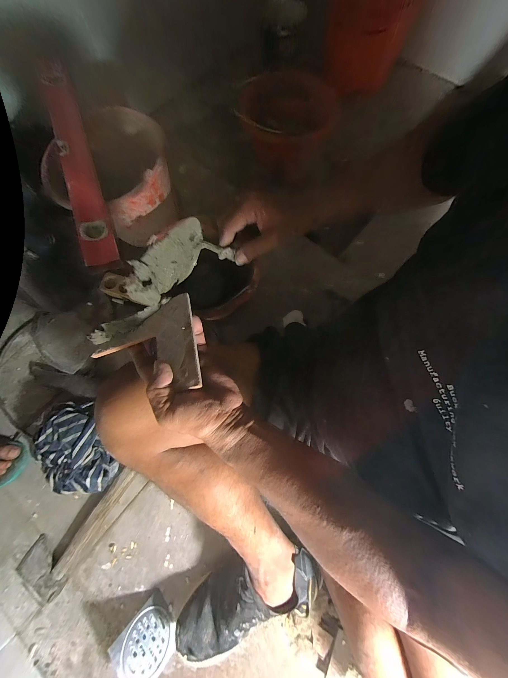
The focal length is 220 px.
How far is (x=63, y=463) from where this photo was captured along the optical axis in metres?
0.473

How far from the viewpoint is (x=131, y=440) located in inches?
11.85

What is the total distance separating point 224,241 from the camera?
32.3 cm

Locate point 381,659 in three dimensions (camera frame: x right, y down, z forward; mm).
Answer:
(175, 439, 300)

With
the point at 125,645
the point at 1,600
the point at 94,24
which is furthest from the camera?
the point at 94,24

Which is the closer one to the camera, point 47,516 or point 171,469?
point 171,469

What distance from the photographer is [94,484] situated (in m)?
0.479

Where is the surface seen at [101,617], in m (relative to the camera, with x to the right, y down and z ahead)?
(-0.320, 0.582, 0.458)

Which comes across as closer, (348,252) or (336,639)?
(336,639)

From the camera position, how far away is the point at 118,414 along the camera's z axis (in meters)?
0.290

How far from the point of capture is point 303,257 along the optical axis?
634 millimetres

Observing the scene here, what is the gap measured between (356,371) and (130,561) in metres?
0.631

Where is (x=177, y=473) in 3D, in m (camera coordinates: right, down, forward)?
(-0.112, 0.197, 0.320)

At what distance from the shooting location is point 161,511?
1.636 feet

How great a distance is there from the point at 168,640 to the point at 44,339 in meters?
0.732

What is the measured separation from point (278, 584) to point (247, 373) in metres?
0.372

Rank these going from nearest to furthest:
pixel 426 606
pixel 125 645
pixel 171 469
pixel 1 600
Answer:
pixel 426 606 < pixel 171 469 < pixel 125 645 < pixel 1 600

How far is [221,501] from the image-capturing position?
0.338 meters

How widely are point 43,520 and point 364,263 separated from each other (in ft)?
3.407

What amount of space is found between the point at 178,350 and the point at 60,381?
19.37 inches

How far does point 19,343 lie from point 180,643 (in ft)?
2.496

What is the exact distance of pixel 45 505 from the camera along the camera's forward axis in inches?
20.00

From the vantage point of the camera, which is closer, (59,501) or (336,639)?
(336,639)
